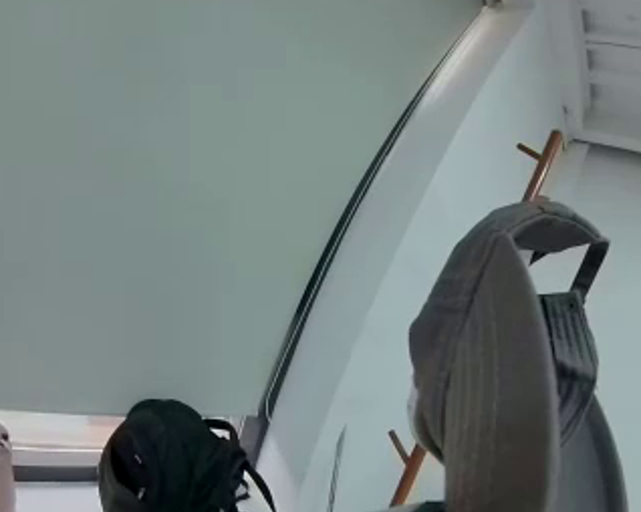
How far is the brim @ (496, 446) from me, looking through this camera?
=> Its depth is about 6.0 centimetres.
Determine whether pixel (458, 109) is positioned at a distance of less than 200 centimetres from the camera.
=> yes
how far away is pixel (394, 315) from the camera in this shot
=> It's roughly 87.4 centimetres from the lens.
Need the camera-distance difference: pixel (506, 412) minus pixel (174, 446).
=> Looks like -48.6 centimetres.
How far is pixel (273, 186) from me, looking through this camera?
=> Close to 85.3 centimetres.
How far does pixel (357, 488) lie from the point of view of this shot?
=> Pixel (357, 488) sits about 92.5 centimetres away.
